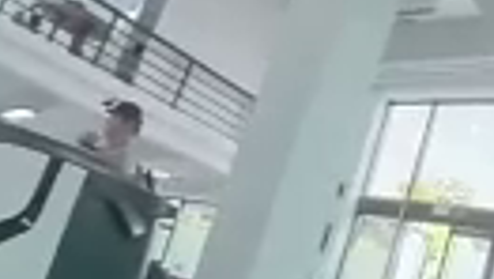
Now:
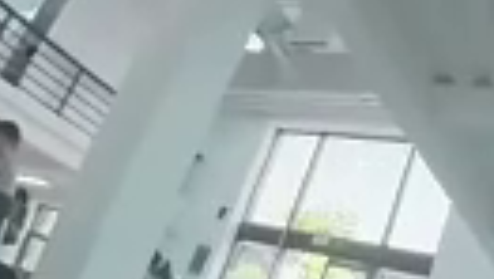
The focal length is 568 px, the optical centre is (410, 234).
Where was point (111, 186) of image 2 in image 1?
[274, 173]
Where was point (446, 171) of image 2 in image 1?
out of view
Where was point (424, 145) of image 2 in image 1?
out of view
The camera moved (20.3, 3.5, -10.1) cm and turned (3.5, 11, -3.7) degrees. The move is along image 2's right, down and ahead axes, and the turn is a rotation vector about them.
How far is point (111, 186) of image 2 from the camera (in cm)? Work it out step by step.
Match in image 1: (274, 173)
Lens distortion: too large to triangulate
Estimated depth ≈ 143.5 cm
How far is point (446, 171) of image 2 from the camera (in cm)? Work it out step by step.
Match in image 1: out of view, so can't triangulate
Estimated depth ≈ 366.5 cm
